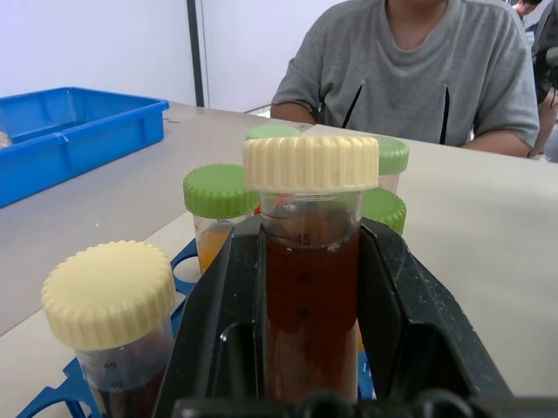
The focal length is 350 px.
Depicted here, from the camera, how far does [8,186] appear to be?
337 millimetres

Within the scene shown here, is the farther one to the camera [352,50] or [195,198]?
[352,50]

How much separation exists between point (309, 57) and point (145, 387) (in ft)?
2.767

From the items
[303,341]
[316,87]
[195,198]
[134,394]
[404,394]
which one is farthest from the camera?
[316,87]

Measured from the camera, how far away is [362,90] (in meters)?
0.766

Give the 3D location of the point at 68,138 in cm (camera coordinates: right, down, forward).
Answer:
(-23.4, -7.9, 37.6)

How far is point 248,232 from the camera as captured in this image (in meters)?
0.078

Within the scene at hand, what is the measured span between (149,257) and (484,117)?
2.532 ft

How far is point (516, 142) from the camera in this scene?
66.6 centimetres

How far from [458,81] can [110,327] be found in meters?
0.759

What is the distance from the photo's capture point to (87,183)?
40.8 centimetres

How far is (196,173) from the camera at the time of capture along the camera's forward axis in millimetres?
159

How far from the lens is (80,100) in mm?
590

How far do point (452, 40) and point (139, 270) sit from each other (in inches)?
29.43

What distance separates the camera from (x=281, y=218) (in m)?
0.077

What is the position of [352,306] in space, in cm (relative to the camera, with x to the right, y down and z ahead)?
(1.8, 2.4, 8.5)

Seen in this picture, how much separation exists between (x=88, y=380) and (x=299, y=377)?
7.2 centimetres

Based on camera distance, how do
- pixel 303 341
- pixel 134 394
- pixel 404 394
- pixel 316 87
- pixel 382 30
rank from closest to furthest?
pixel 404 394
pixel 303 341
pixel 134 394
pixel 382 30
pixel 316 87

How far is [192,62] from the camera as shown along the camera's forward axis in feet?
3.570

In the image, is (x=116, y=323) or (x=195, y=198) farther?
(x=195, y=198)

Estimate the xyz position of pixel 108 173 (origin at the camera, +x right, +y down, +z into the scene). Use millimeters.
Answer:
(-218, -46, 434)

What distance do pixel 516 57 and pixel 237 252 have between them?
30.65 inches

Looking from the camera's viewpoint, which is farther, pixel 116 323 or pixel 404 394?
pixel 116 323
